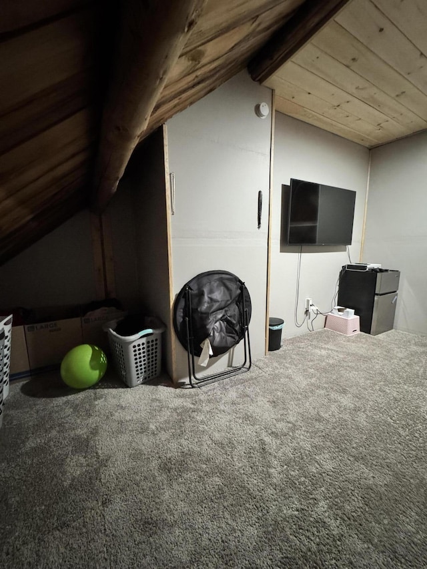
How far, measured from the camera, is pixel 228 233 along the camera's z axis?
6.11 feet

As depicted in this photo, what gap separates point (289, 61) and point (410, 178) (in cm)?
232

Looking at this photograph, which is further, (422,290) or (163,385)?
(422,290)

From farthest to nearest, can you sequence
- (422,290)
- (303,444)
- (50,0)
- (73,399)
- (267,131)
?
(422,290)
(267,131)
(73,399)
(303,444)
(50,0)

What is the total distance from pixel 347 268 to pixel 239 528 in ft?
10.1

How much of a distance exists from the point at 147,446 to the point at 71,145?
5.18ft

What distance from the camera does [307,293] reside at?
2922 millimetres

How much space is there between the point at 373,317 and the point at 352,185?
1.80 m

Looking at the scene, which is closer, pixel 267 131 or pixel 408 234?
pixel 267 131

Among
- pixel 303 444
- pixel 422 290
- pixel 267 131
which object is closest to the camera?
pixel 303 444

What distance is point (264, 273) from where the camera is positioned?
2115 mm

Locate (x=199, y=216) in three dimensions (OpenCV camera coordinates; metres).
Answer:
(-0.10, -0.52, 1.71)

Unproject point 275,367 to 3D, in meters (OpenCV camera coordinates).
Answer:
(0.57, 0.76, 2.04)

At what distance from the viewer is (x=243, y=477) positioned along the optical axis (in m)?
1.06

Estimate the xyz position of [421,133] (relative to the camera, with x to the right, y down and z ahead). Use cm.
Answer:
(253, -184, 273)

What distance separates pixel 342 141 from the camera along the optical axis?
114 inches

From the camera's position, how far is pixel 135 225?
254 centimetres

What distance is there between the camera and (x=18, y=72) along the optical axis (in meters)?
0.52

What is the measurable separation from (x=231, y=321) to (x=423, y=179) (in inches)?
120

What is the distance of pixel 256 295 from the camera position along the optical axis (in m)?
2.09

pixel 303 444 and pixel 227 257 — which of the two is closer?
pixel 303 444

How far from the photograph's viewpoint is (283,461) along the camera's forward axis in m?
1.14

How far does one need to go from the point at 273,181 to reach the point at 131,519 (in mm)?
2762
